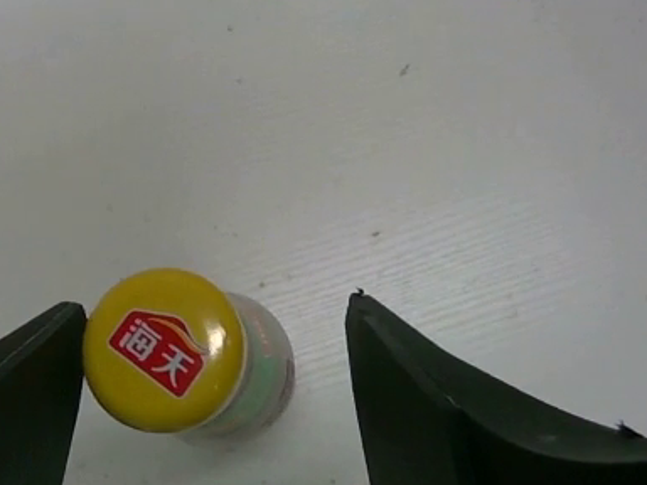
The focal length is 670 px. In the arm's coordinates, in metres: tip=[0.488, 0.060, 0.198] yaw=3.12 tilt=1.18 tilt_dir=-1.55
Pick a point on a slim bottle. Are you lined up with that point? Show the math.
Slim bottle: pixel (165, 352)
Where the gripper would land if it went straight down: (215, 315)
Error right in the image ~ -0.008 m
Error up in the image ~ -0.010 m
Image right, in the arm's axes = (cos(yaw), sin(yaw)) = (cos(3.12), sin(3.12)) = (-1.000, 0.022)
Image up, in the arm's axes = (-sin(yaw), cos(yaw)) = (-0.022, -1.000)
Move = error right * image right + error up * image up = -0.008 * (-1.000, 0.022) + (-0.010) * (-0.022, -1.000) = (0.008, 0.010) m
New position = tip + move = (0.488, 0.060) + (0.008, 0.010) = (0.496, 0.070) m
Distance to move = sqrt(0.008**2 + 0.010**2) = 0.013 m
Lined up (within 0.02 m)? 0.013 < 0.02, so yes
